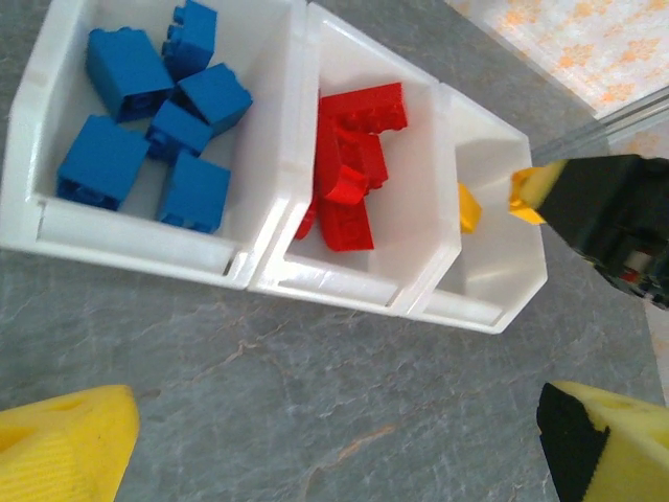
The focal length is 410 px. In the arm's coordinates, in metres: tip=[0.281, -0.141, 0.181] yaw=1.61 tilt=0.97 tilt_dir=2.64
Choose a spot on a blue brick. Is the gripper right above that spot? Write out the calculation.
Blue brick: pixel (195, 187)
Going straight down, the gripper lands at: (153, 398)
Gap right in the picture ≈ 0.000 m
Gap up in the picture ≈ 0.114 m
Picture right, in the arm's axes = (cos(yaw), sin(yaw)) = (cos(1.61), sin(1.61)) = (-0.039, 0.999)
Picture up, in the arm's axes = (-sin(yaw), cos(yaw)) = (-0.999, -0.039)
Move = gap right * picture right + gap up * picture up = 0.000 * (-0.039, 0.999) + 0.114 * (-0.999, -0.039) = (-0.114, -0.004) m
Goal = tip + move = (0.281, -0.141) + (-0.114, -0.004) = (0.167, -0.145) m
Distance to move = sqrt((-0.114)^2 + (-0.004)^2) = 0.114 m
Lined up (within 0.02 m)? 0.114 >= 0.02, so no
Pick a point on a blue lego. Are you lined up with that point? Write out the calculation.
Blue lego: pixel (131, 78)
Going straight down, the gripper lands at: (153, 398)
Gap right in the picture ≈ -0.042 m
Gap up in the picture ≈ 0.170 m
Picture right, in the arm's axes = (cos(yaw), sin(yaw)) = (cos(1.61), sin(1.61)) = (-0.039, 0.999)
Picture up, in the arm's axes = (-sin(yaw), cos(yaw)) = (-0.999, -0.039)
Move = gap right * picture right + gap up * picture up = -0.042 * (-0.039, 0.999) + 0.170 * (-0.999, -0.039) = (-0.168, -0.049) m
Goal = tip + move = (0.281, -0.141) + (-0.168, -0.049) = (0.113, -0.190) m
Distance to move = sqrt((-0.168)^2 + (-0.049)^2) = 0.175 m
Lined up (within 0.02 m)? 0.175 >= 0.02, so no
